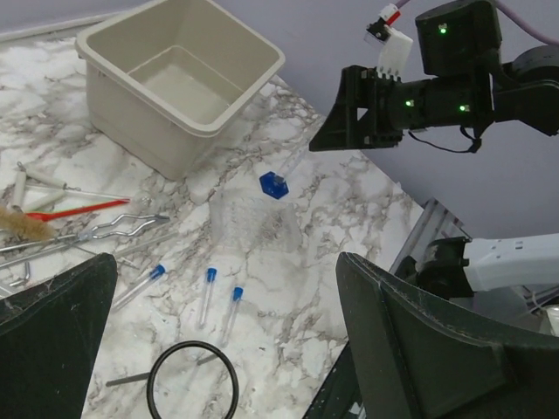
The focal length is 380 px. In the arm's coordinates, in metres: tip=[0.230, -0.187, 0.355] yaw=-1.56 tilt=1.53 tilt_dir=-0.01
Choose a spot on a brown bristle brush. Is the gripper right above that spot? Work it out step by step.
Brown bristle brush: at (28, 227)
Going straight down, the gripper lands at: (117, 412)
Offset right in the image ≈ -0.141 m
Offset up in the image ≈ 0.184 m
Image right, in the arm's axes = (cos(yaw), sin(yaw)) = (cos(-1.56), sin(-1.56)) = (0.011, -1.000)
Image up, in the arm's axes = (-sin(yaw), cos(yaw)) = (1.000, 0.011)
Move = offset right * image right + offset up * image up = -0.141 * (0.011, -1.000) + 0.184 * (1.000, 0.011) = (0.182, 0.143) m
Target = tip + move = (0.230, -0.187) + (0.182, 0.143) = (0.412, -0.044) m
Distance to move = sqrt(0.182^2 + 0.143^2) = 0.231 m
Lined up (within 0.02 m)? 0.231 >= 0.02, so no
